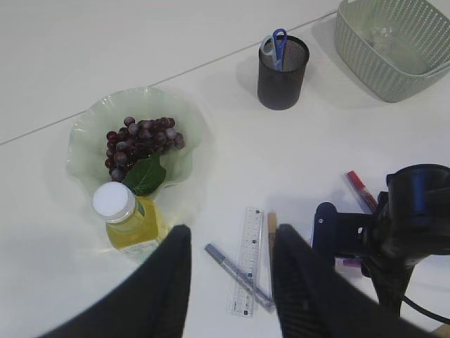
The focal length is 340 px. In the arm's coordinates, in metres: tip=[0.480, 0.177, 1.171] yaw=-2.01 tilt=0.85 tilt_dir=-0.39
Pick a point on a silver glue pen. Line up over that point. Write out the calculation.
Silver glue pen: at (238, 277)
Where the gripper would land: (242, 316)
Offset right in the image ≈ -0.004 m
Offset up in the image ≈ 0.051 m
Image right, in the arm's axes = (cos(yaw), sin(yaw)) = (cos(-2.01), sin(-2.01)) = (-0.425, -0.905)
Image up, in the arm's axes = (-sin(yaw), cos(yaw)) = (0.905, -0.425)
Move = offset right · image right + offset up · image up = -0.004 · (-0.425, -0.905) + 0.051 · (0.905, -0.425) = (0.048, -0.018) m
New position = tip + move = (0.480, 0.177) + (0.048, -0.018) = (0.528, 0.159) m
Distance to move = √(0.048² + (-0.018)²) = 0.051 m
Lined up to begin with (within 0.02 m)? 0.051 ≥ 0.02, so no
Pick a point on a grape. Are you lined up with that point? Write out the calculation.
Grape: at (141, 141)
Where the gripper would land: (242, 316)
Offset right in the image ≈ -0.153 m
Offset up in the image ≈ 0.243 m
Image right, in the arm's axes = (cos(yaw), sin(yaw)) = (cos(-2.01), sin(-2.01)) = (-0.425, -0.905)
Image up, in the arm's axes = (-sin(yaw), cos(yaw)) = (0.905, -0.425)
Move = offset right · image right + offset up · image up = -0.153 · (-0.425, -0.905) + 0.243 · (0.905, -0.425) = (0.285, 0.035) m
New position = tip + move = (0.480, 0.177) + (0.285, 0.035) = (0.765, 0.212) m
Distance to move = √(0.285² + 0.035²) = 0.287 m
Lined up (within 0.02 m)? 0.287 ≥ 0.02, so no
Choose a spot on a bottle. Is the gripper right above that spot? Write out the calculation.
Bottle: at (127, 222)
Where the gripper would land: (242, 316)
Offset right in the image ≈ -0.121 m
Offset up in the image ≈ 0.083 m
Image right, in the arm's axes = (cos(yaw), sin(yaw)) = (cos(-2.01), sin(-2.01)) = (-0.425, -0.905)
Image up, in the arm's axes = (-sin(yaw), cos(yaw)) = (0.905, -0.425)
Move = offset right · image right + offset up · image up = -0.121 · (-0.425, -0.905) + 0.083 · (0.905, -0.425) = (0.127, 0.074) m
New position = tip + move = (0.480, 0.177) + (0.127, 0.074) = (0.607, 0.251) m
Distance to move = √(0.127² + 0.074²) = 0.147 m
Lined up (within 0.02 m)? 0.147 ≥ 0.02, so no
